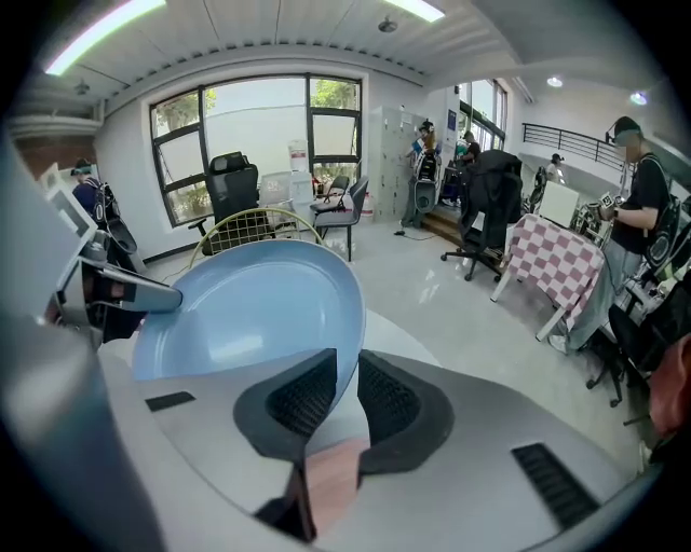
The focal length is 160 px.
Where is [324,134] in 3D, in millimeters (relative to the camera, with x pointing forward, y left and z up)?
(2360, 409, 2398)

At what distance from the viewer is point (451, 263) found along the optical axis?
162.1cm

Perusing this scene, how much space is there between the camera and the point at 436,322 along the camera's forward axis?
1026 millimetres

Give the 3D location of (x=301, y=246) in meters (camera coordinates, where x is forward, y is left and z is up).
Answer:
(0.178, 0.051, 0.028)

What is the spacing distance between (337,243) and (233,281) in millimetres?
1902

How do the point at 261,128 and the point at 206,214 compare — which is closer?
the point at 261,128

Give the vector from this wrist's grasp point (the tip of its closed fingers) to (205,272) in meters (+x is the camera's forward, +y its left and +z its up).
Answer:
(0.055, 0.164, 0.052)

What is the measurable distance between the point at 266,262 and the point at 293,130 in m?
3.13

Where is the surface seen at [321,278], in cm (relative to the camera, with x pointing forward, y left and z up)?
(16.0, 2.6, -0.7)

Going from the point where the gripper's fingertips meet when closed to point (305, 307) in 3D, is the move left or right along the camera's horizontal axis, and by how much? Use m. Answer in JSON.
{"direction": "left", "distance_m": 0.034}

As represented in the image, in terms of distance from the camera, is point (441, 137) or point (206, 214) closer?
point (206, 214)

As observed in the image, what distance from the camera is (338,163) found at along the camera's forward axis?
272.9 cm

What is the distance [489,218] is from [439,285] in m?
0.72

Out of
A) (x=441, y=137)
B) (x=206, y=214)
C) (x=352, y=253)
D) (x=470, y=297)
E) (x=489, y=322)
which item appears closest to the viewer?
(x=489, y=322)

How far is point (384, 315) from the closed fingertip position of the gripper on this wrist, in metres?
1.08

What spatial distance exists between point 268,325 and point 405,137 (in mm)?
3094

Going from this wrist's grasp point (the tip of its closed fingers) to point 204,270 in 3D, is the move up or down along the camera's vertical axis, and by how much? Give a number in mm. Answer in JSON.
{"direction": "up", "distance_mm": 55}

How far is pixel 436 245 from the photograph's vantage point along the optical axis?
198.9cm

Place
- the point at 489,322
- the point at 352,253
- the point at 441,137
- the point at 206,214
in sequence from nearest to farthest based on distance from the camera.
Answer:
the point at 489,322
the point at 352,253
the point at 206,214
the point at 441,137

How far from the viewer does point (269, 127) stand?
1.99 m

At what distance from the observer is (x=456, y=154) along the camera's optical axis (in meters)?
3.04

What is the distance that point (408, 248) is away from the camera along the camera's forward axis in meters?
1.93

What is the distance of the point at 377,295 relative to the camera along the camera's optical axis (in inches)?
50.31

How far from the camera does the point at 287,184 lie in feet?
5.70

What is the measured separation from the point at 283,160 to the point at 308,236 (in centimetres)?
148.4

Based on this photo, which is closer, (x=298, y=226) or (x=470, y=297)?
(x=470, y=297)

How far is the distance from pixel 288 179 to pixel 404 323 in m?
1.93
